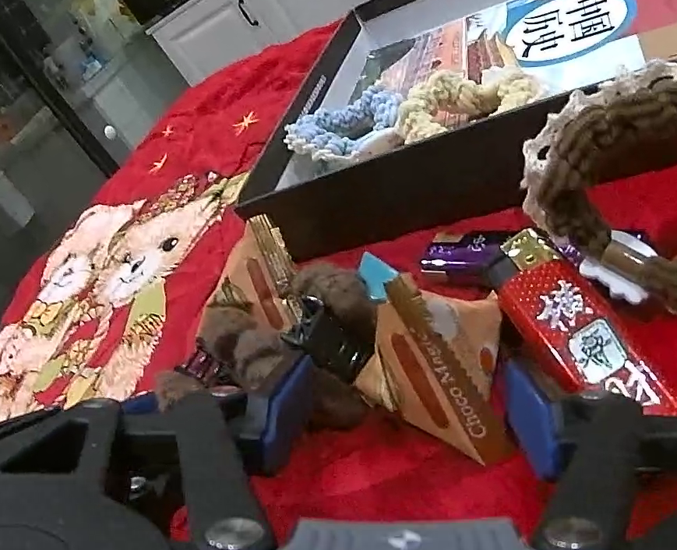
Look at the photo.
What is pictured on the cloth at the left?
Cartoon-style teddy bears are pictured on it, with small stars nearby.

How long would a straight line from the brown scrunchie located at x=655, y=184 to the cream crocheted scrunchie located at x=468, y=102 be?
10.4 cm

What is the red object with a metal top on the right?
It looks like a cigarette lighter.

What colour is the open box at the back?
The open box is black on the outside.

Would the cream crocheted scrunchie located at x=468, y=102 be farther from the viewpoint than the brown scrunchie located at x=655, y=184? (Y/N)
Y

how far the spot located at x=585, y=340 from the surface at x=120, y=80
230.4 cm

